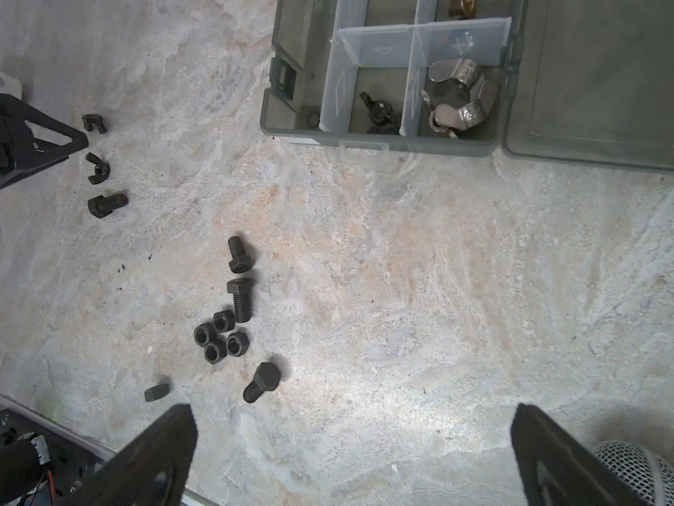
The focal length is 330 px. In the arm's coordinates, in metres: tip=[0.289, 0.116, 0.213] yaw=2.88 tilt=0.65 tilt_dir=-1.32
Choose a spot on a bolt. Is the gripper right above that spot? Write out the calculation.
Bolt: pixel (266, 381)
Going straight down, the gripper lands at: (430, 316)
Offset right in the picture: about -0.155 m
Offset up in the picture: about -0.061 m
Picture right, in the arm's axes = (cos(yaw), sin(yaw)) = (cos(2.88), sin(2.88)) = (-0.966, 0.259)
Picture up, in the arm's axes = (-sin(yaw), cos(yaw)) = (-0.259, -0.966)
Move = offset right * picture right + offset up * picture up = -0.155 * (-0.966, 0.259) + (-0.061) * (-0.259, -0.966) = (0.166, 0.019) m
Goal = tip + move = (0.289, 0.116) + (0.166, 0.019) = (0.455, 0.135) m
Distance to move = sqrt(0.166^2 + 0.019^2) = 0.167 m
Lined up (within 0.02 m)? 0.167 >= 0.02, so no
